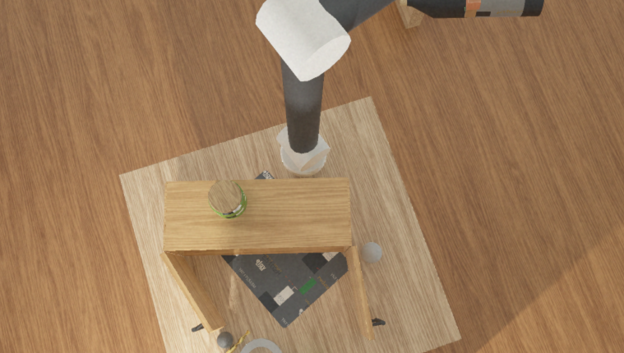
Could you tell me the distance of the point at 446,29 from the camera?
2264 millimetres

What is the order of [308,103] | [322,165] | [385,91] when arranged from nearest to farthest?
1. [308,103]
2. [322,165]
3. [385,91]

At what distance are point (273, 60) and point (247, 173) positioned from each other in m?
0.88

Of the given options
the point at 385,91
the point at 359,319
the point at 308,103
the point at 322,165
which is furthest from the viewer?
the point at 385,91

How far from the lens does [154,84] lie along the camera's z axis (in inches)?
86.64

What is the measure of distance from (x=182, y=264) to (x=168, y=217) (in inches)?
6.01

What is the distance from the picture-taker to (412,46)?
7.368 feet

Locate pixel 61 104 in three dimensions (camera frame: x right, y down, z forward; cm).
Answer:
(-102.8, -29.5, 218.0)

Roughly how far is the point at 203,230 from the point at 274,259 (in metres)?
0.26

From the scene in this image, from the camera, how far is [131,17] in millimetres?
2264

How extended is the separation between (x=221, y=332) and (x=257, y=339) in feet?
0.31

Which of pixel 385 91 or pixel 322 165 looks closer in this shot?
pixel 322 165

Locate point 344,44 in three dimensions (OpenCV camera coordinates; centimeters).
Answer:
(4.9, -19.8, 79.6)

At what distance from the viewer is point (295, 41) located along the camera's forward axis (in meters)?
0.76

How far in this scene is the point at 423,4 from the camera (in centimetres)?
120.9

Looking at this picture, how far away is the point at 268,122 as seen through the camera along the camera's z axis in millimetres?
2170

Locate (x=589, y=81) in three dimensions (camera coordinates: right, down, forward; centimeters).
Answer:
(117.0, -40.0, 221.8)

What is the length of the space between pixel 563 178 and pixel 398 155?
67.5 cm

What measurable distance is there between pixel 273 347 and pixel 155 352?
0.81m

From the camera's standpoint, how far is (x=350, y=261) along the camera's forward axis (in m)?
1.32

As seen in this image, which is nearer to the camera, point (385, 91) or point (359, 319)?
point (359, 319)

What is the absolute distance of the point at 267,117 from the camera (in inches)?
85.59
